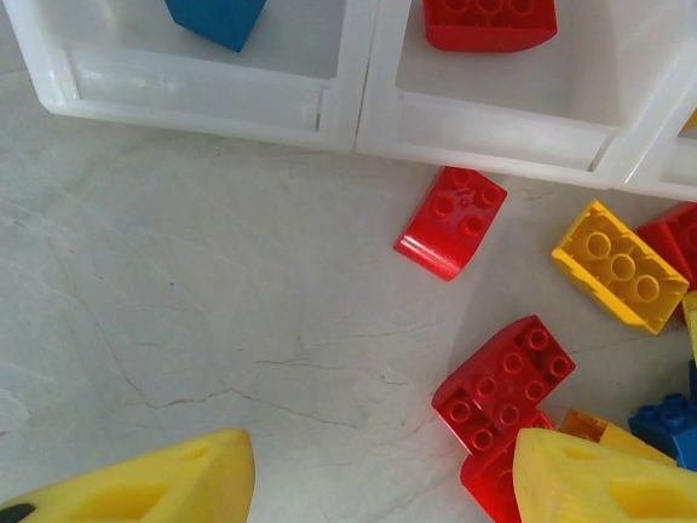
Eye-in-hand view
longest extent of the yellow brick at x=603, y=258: 6.3cm
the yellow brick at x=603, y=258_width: 3.5cm
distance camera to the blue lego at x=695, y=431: 21.2cm
